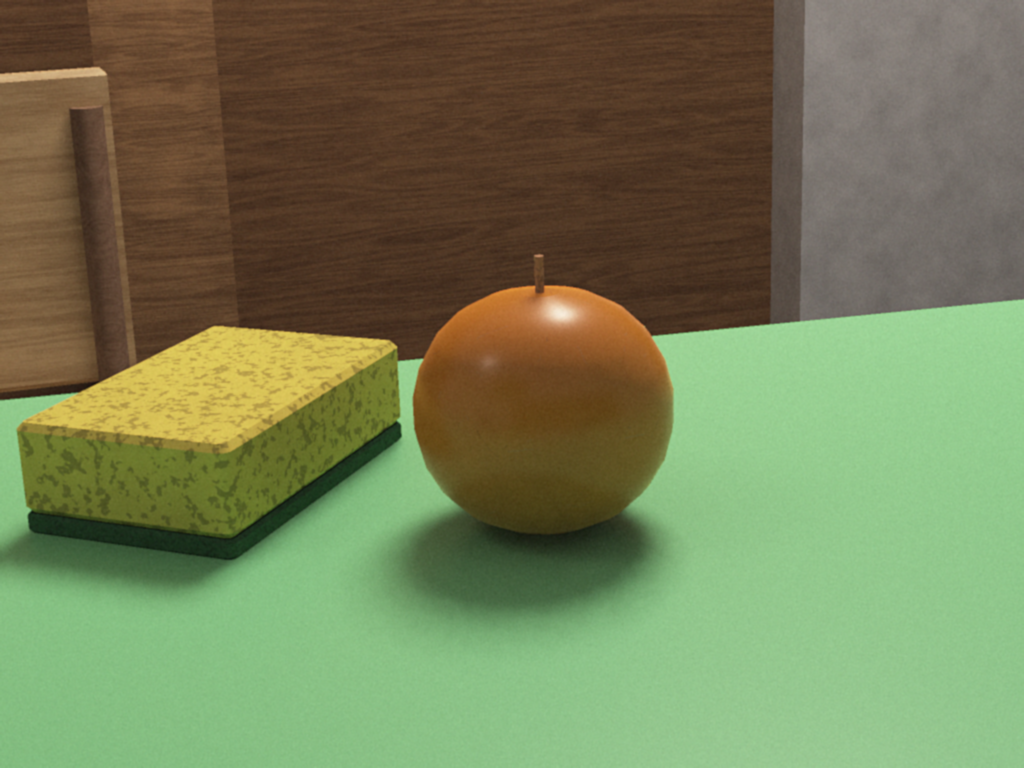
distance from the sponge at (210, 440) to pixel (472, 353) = 7.5 centimeters.
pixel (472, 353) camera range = 45.7 centimeters.
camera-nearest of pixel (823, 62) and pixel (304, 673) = Pixel (304, 673).
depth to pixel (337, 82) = 261.9 centimeters.
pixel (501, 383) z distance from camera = 45.0 centimeters.
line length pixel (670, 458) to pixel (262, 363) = 12.9 centimeters.
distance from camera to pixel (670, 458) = 53.9 centimeters.
